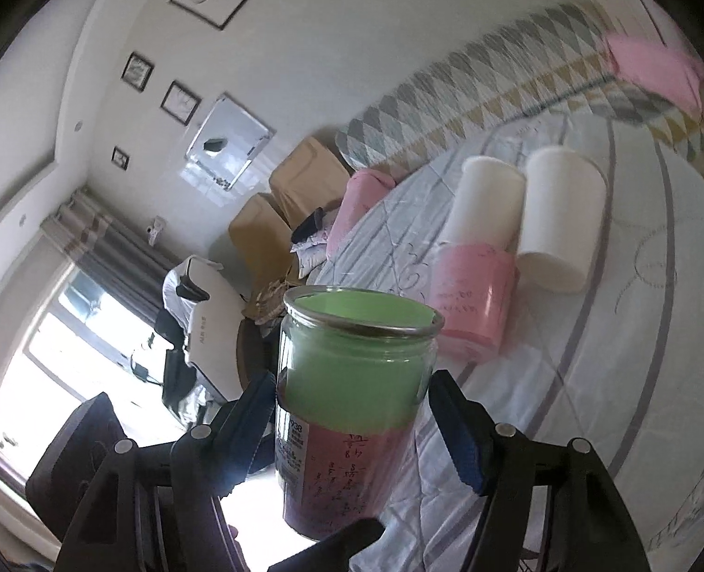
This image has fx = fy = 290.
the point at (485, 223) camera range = 20 centimeters.
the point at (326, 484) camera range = 9 centimeters.
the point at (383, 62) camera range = 109 centimeters.
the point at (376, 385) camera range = 9 centimeters.
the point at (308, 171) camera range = 153 centimeters.
